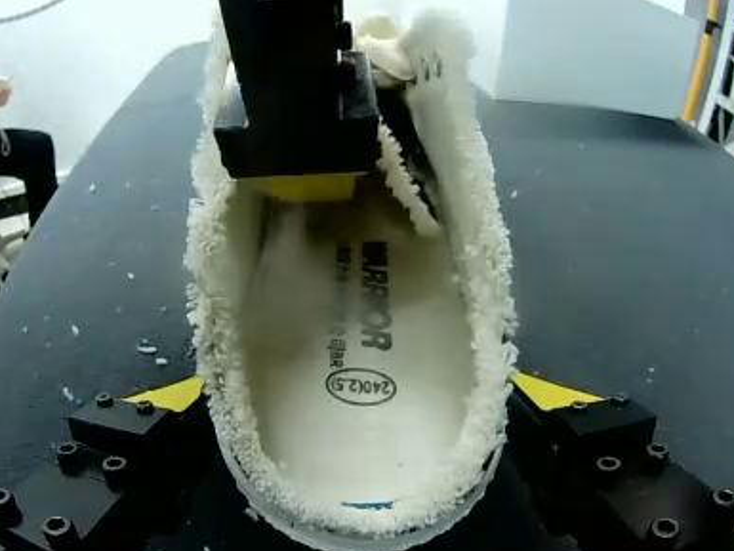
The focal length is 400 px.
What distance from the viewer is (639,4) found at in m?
0.277

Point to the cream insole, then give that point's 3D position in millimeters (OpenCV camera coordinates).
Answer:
(334, 340), at (-9, 18, 111)

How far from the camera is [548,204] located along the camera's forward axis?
0.212 meters

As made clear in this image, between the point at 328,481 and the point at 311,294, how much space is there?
0.061 m

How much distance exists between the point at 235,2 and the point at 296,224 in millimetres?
92

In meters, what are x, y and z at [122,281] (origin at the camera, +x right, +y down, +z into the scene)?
(-0.108, 0.005, 0.156)

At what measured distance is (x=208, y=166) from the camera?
0.091m

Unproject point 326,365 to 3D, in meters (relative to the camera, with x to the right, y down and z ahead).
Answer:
(-0.010, 0.024, 0.104)

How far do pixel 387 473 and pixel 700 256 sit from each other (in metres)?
0.229

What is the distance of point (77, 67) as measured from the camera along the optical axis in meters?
1.147

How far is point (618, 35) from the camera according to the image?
0.304m

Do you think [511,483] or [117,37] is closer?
[511,483]

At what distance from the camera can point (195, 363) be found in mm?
129

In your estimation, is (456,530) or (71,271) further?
(71,271)

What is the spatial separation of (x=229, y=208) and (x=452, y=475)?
7.7 centimetres

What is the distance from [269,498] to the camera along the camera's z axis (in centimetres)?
6.5

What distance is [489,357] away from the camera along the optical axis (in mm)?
81

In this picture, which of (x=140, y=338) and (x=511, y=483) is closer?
(x=511, y=483)
